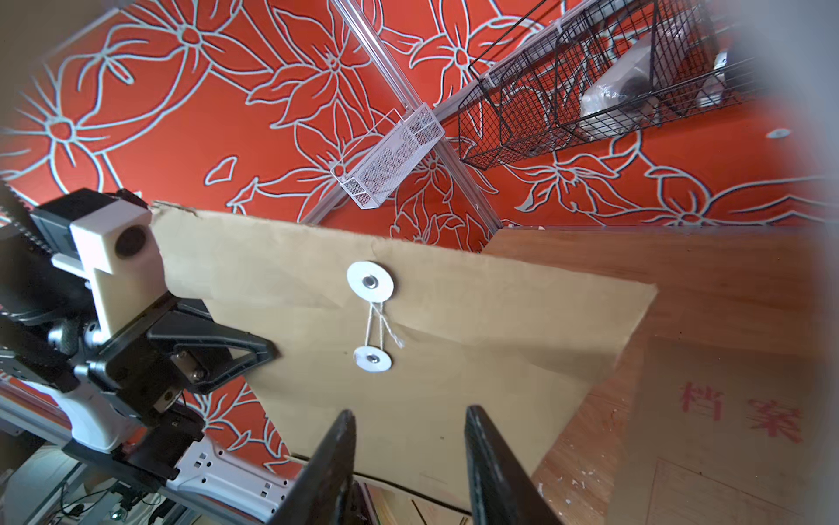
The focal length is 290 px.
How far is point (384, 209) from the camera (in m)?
0.837
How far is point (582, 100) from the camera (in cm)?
37.7
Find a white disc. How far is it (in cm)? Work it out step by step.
Position in the image: (368, 278)
Edge pixels: (349, 266), (390, 296)
Span in the image = sqrt((390 - 349)**2 + (296 - 266)**2) = 51 px
True span ~ 2.4 cm
Distance = focal length * true span / span in the image = 290 * 2.4 / 51 = 13.6 cm
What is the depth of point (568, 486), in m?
0.387
